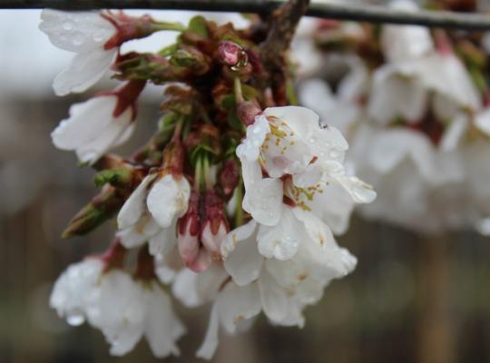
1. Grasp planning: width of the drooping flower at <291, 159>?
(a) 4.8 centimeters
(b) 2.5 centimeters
(b)
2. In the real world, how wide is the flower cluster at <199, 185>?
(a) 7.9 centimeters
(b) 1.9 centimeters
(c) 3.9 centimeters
(a)
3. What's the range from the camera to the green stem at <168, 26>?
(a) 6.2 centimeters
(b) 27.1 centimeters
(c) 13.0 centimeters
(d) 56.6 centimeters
(b)
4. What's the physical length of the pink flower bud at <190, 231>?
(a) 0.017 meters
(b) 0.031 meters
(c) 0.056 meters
(a)
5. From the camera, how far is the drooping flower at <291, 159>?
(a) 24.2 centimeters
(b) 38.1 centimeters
(a)
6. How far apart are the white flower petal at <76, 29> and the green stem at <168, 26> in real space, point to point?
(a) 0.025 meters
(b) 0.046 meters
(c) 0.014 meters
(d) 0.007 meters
(a)
